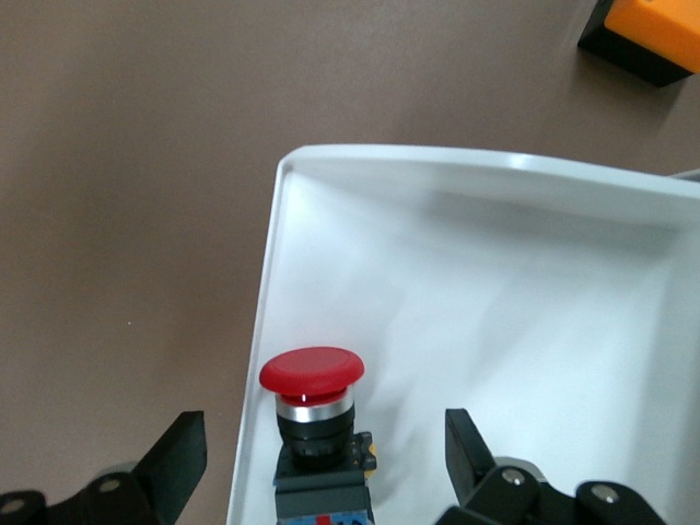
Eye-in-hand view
The longest measurement of the red cap is around 4 cm.
The red cap sits 15 cm from the camera.
